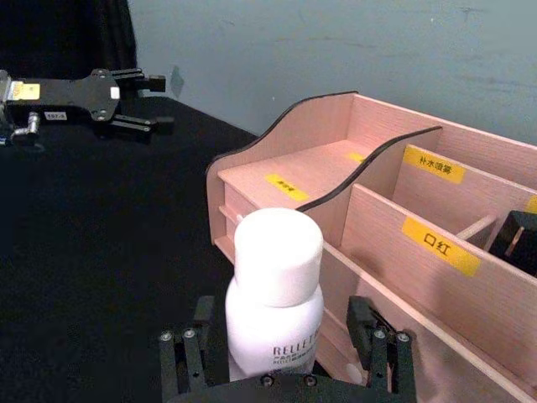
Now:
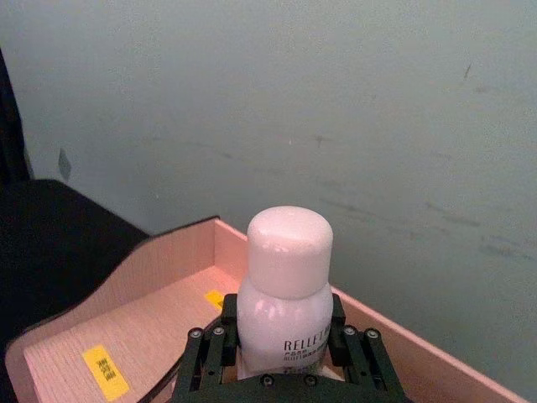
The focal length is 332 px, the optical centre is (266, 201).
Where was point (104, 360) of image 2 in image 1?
[282, 181]
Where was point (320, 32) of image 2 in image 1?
out of view
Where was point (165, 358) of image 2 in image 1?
[329, 185]
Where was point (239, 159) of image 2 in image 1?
[371, 47]
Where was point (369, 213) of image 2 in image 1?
[512, 83]
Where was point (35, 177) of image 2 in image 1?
[144, 98]
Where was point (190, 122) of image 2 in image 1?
[321, 15]
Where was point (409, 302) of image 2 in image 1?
out of view
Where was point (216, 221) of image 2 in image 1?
[355, 95]
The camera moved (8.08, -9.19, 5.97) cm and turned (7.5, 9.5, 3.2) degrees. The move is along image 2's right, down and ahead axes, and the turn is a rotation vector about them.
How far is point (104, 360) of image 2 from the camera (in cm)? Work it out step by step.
Match in image 1: (282, 181)
Lens distortion: small
Without the rotation = (282, 181) rotated by (-7.5, -9.5, -3.2) degrees = (227, 225)
Parallax in y = 225 - 360 = -135 px
Pixels from centre = 225 - 201 = 24 px
Depth = (focal length · move down - pixels from centre · move ahead) / parallax = (332 · (-9.19) - 24 · 5.97) / (-135) = (-3051.08 - 143.28) / (-135) = -3194.36 / (-135) = 23.7 cm
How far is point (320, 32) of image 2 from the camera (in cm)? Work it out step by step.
Match in image 1: out of view, so can't triangulate
Estimated depth ≈ 27.9 cm
